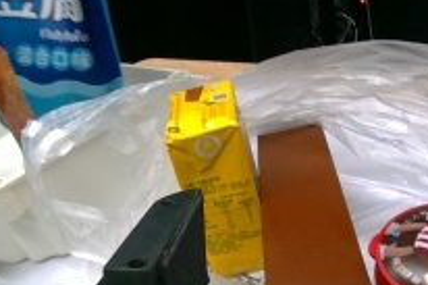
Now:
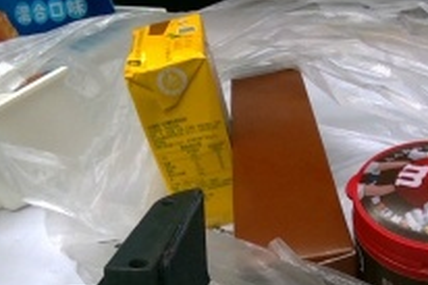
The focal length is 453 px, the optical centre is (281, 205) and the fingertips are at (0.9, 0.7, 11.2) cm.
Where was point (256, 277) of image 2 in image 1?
out of view
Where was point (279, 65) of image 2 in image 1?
[302, 121]
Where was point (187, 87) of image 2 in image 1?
[221, 150]
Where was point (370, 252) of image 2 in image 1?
out of view
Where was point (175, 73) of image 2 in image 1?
[211, 139]
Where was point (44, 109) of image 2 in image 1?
[88, 167]
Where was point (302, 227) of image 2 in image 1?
[328, 282]
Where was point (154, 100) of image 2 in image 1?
[191, 163]
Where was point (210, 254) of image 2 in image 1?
out of view
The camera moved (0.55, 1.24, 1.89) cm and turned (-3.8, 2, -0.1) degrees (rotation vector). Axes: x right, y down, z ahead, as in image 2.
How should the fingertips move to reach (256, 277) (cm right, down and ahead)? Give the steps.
Match in image 1: out of view, so can't triangulate
Estimated depth: about 16.7 cm
Right of the camera = (x - centre x) * depth / focal length = (256 - 281) * 16.7 / 453 = -0.9 cm
Down from the camera = (y - centre y) * depth / focal length = (277 - 205) * 16.7 / 453 = 2.7 cm
Offset = (right, down, depth) - fingertips = (-0.9, 2.7, 16.7) - (0.9, 0.7, 11.2) = (-1.8, 2.0, 5.5) cm
Between the fingers? no
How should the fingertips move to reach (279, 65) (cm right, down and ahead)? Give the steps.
Match in image 1: (302, 121)
Lens distortion: small
With the camera's turn undone = (302, 121) rotated by (3.8, -2, 0.1) degrees = (287, 90)
Disparity in y = 90 - 65 = 25 px
Pixels from centre = 90 - 205 = -115 px
Depth = (focal length * move down - pixels from centre * move ahead) / disparity = (453 * 1.24 - (-115) * 1.89) / 25 = (561.72 - (-217.35)) / 25 = 779.07 / 25 = 31.2 cm
Right of the camera = (x - centre x) * depth / focal length = (279 - 281) * 31.2 / 453 = -0.1 cm
Down from the camera = (y - centre y) * depth / focal length = (65 - 205) * 31.2 / 453 = -9.6 cm
Offset = (right, down, depth) - fingertips = (-0.1, -9.6, 31.2) - (0.9, 0.7, 11.2) = (-1.0, -10.3, 20.0) cm
Between the fingers? no
